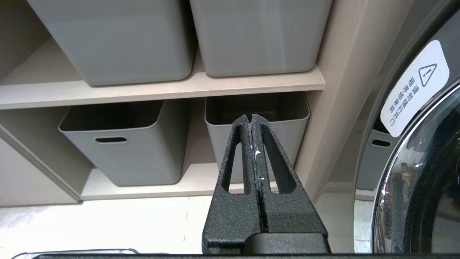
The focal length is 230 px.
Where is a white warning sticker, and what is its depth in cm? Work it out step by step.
Location: (415, 87)
Opposite edges: (382, 124), (444, 55)
Size in the image = √((444 - 382)² + (124 - 55)²) = 93 px
Real size ≈ 9.1 cm
Distance from the camera = focal length · real size / size in the image = 230 · 9.1 / 93 = 22.5 cm
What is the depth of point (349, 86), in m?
0.390
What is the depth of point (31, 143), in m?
0.592
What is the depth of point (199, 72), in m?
0.500
